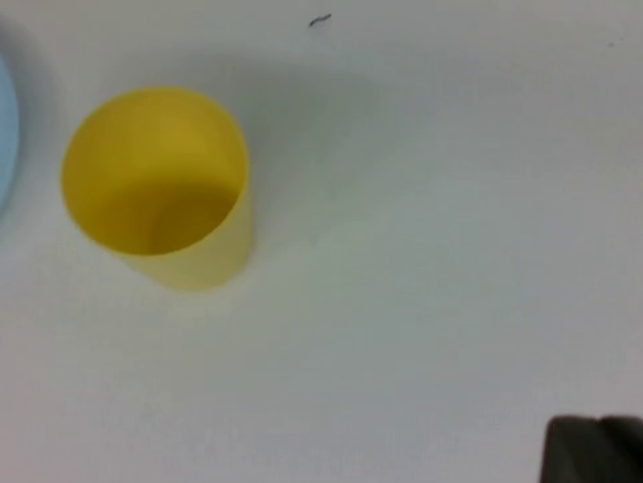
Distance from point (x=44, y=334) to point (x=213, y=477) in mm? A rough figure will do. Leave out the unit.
105
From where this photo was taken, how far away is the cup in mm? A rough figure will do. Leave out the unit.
369
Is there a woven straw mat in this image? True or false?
False
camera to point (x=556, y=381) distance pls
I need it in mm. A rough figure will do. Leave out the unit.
375
